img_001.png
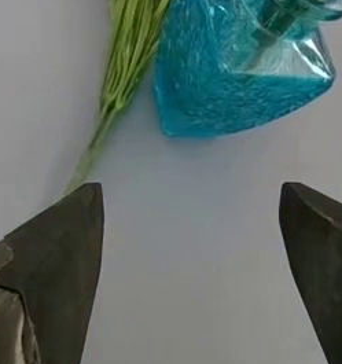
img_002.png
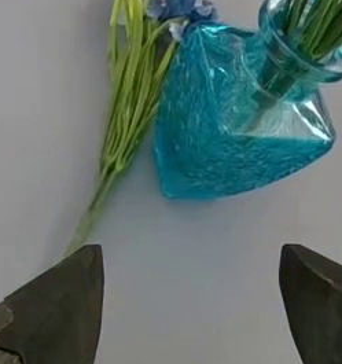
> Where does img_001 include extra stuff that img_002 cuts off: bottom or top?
Bottom
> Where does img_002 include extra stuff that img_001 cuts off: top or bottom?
Top
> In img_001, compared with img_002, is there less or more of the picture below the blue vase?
More
